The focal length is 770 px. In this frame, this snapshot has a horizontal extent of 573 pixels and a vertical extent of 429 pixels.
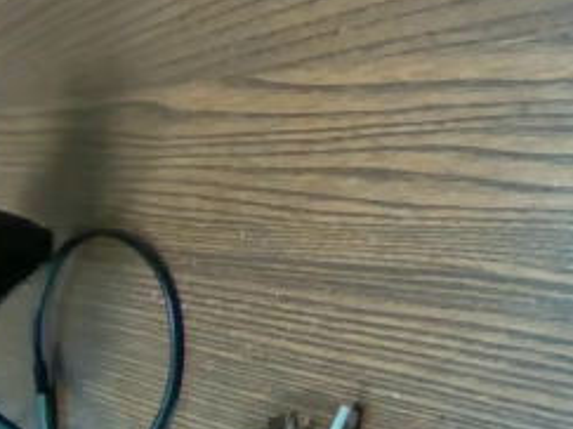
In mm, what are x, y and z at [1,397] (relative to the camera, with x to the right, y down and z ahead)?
(-163, 105, 444)

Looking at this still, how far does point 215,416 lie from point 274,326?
0.172 ft

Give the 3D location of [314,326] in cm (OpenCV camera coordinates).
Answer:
(1.1, 4.2, 29.0)

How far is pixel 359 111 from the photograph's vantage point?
27.7 centimetres

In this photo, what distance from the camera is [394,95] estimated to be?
0.27 metres

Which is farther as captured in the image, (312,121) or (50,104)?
(50,104)

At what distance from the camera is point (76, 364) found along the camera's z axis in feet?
1.29

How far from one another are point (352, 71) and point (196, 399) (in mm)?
156

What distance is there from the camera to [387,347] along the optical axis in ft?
0.88

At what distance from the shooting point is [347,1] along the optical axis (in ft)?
0.92

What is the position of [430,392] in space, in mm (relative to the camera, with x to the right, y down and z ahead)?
(49, 60, 257)

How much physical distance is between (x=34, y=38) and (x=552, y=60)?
0.30 m

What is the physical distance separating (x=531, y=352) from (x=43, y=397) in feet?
0.87

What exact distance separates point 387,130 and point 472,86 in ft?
0.12

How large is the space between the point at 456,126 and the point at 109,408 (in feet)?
0.74

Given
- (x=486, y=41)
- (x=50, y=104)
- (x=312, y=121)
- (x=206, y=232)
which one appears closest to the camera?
(x=486, y=41)

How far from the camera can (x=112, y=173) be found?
1.228 feet

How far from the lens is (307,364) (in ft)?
0.96

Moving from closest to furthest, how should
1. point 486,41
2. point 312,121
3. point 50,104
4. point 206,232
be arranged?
point 486,41 < point 312,121 < point 206,232 < point 50,104

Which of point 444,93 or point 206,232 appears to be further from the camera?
point 206,232

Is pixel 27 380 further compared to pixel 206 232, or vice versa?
pixel 27 380

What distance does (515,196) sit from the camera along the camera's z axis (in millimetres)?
237

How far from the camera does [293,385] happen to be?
0.975 feet
